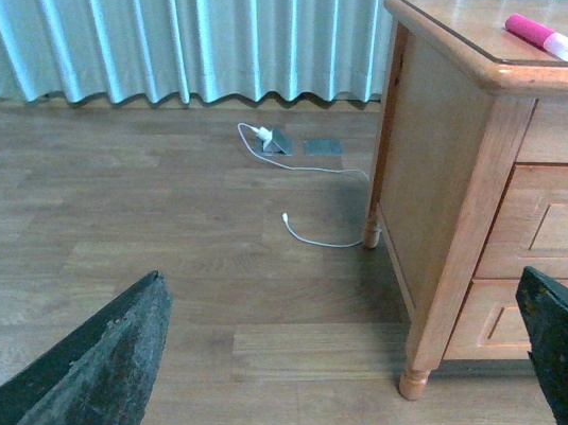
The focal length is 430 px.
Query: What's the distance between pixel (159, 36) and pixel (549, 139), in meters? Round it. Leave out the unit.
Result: 1.4
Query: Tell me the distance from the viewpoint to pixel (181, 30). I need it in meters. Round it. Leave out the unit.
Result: 1.5
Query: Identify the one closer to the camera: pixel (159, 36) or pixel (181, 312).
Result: pixel (181, 312)
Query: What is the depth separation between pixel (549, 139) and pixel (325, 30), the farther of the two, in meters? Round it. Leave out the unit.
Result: 1.2
